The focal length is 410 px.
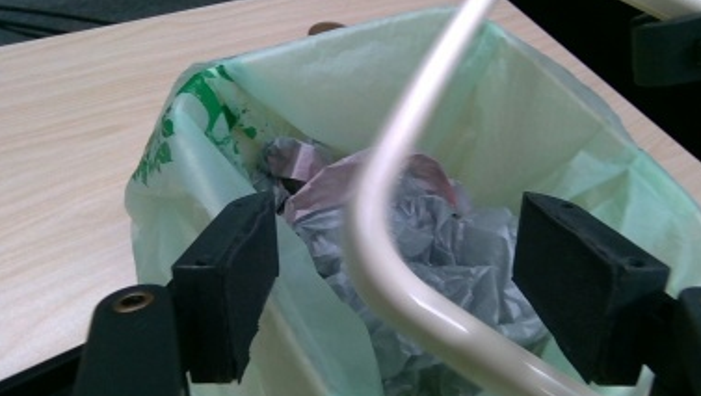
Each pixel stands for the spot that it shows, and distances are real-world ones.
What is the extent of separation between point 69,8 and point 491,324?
157.2 cm

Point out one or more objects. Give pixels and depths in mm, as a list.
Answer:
- pale green bag (547, 118): 183 mm

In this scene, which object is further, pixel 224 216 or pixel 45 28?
pixel 45 28

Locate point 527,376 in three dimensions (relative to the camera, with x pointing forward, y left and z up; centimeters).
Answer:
(7.7, -3.4, -3.5)

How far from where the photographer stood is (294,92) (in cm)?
16.8

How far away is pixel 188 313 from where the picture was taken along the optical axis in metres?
0.068

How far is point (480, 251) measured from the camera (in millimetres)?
172

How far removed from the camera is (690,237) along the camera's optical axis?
0.481 feet

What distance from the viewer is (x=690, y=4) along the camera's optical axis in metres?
0.152

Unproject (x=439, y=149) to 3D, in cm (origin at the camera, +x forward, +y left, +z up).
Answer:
(23.3, -5.2, 2.8)

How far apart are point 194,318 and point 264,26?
0.377 metres

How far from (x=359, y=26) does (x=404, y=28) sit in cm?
2.3

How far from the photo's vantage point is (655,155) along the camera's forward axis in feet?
1.278

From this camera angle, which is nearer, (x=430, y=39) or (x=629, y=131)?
(x=430, y=39)

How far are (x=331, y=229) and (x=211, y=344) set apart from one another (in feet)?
0.338

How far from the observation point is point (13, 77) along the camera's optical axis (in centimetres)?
31.0

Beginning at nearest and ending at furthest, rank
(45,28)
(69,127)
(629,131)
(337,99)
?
(337,99)
(69,127)
(629,131)
(45,28)

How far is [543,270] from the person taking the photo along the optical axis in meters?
0.088
